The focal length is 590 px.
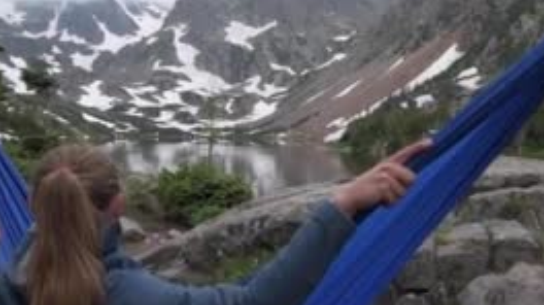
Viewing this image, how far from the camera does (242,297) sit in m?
1.13

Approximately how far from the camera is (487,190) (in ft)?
17.5

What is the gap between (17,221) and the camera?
8.81 ft

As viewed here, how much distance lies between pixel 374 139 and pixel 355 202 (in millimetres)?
62686

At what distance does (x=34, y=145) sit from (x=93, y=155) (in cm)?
745

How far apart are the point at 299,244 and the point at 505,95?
116 centimetres

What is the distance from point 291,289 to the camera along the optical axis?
3.54 feet

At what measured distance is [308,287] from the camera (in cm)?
108

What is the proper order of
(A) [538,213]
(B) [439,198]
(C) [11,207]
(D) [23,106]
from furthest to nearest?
(D) [23,106]
(A) [538,213]
(C) [11,207]
(B) [439,198]

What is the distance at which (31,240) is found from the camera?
4.60 feet

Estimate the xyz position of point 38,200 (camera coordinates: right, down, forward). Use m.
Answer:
(-0.51, 0.11, 1.31)

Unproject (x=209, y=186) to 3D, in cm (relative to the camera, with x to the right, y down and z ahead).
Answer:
(-106, 59, 1016)

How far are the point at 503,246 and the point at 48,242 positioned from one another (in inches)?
141

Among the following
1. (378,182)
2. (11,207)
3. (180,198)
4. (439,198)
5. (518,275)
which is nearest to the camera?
(378,182)

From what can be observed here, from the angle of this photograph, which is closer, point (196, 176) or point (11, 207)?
point (11, 207)

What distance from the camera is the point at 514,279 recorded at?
3676 millimetres

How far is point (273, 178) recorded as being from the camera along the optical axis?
134ft

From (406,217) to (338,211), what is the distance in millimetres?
892

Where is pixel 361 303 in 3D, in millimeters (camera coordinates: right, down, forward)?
(316, 531, 2063)

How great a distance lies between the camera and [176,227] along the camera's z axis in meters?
9.84

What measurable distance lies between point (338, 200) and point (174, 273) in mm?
4827

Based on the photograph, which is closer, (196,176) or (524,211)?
(524,211)

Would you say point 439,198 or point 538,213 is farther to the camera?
point 538,213
